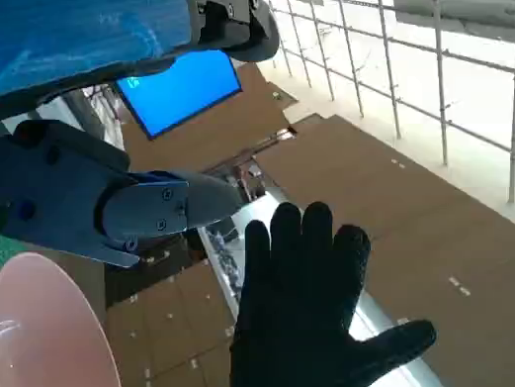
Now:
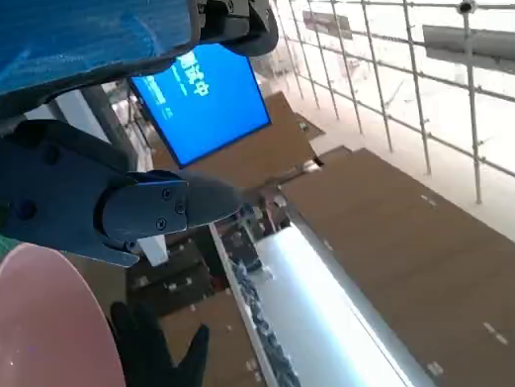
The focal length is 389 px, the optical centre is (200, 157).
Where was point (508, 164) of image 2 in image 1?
[473, 126]
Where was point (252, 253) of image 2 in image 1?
[229, 224]
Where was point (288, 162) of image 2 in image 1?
[262, 133]
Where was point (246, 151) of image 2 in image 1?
[220, 122]
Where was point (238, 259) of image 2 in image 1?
[215, 230]
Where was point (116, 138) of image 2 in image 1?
[79, 110]
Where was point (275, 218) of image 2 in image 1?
[250, 187]
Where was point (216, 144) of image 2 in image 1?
[187, 113]
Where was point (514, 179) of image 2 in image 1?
[478, 140]
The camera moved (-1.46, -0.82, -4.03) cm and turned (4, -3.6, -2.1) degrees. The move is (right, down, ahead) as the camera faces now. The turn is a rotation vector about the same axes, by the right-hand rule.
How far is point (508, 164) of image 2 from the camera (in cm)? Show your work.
In image 1: (473, 126)
Lens distortion: small
Corrected for the turn = (473, 126) rotated by (-4, 3.6, 2.1) degrees = (511, 163)
Disparity in x = 511 - 508 = 3 px, too small to triangulate
Depth ≈ 294.9 cm
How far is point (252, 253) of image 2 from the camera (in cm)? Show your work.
In image 1: (229, 224)
Lens distortion: small
Corrected for the turn = (229, 224) rotated by (-4, 3.6, 2.1) degrees = (251, 254)
Disparity in x = 251 - 252 = -1 px, too small to triangulate
Depth ≈ 337.1 cm
